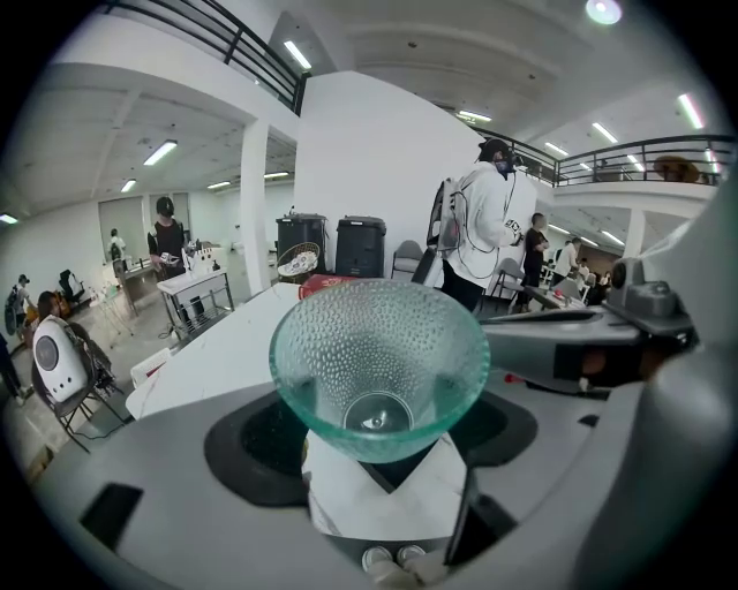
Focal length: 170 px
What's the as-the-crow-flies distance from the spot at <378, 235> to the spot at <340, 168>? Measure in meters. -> 1.35 m
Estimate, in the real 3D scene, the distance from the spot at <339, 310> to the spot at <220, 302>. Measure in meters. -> 3.05 m
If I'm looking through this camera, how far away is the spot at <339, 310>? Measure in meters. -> 0.10 m
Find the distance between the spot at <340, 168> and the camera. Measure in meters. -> 2.26 m
